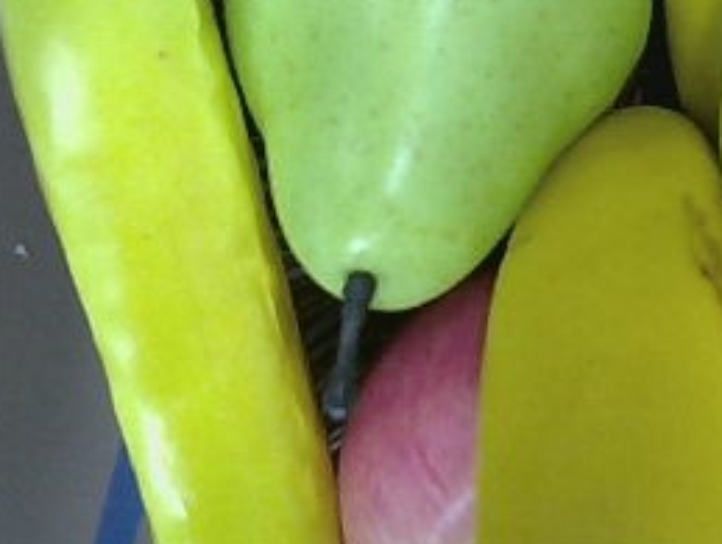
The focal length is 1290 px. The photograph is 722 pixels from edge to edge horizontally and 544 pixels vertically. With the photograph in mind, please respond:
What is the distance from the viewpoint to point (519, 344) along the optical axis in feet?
0.549

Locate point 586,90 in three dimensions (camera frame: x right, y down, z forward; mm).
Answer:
(36, -29, 201)

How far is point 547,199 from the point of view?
190 mm

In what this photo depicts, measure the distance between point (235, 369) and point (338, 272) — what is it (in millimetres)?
40

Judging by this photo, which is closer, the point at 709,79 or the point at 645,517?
the point at 645,517

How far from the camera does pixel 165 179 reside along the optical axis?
0.695 ft

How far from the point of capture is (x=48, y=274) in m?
0.316

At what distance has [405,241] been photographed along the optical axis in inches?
7.55

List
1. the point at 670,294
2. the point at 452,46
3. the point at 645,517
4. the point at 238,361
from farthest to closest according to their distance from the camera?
the point at 238,361 → the point at 452,46 → the point at 670,294 → the point at 645,517

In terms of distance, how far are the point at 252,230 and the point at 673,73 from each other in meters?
0.077

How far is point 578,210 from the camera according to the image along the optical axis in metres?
0.180

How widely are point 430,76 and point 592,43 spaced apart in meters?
0.029

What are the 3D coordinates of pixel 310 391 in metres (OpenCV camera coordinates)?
(-0.009, 0.022, 0.243)

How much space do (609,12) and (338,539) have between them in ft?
0.359

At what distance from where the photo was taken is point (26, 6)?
0.651 ft

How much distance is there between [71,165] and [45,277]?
4.41 inches

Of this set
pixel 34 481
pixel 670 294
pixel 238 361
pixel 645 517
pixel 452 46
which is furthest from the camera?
pixel 34 481

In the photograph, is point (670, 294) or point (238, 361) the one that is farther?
point (238, 361)

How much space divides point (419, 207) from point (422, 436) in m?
0.052

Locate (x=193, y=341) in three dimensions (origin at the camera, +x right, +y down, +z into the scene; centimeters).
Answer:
(-2.7, 1.1, 22.5)

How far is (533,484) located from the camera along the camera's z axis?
15.2cm

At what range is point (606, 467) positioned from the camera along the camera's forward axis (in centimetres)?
14.7
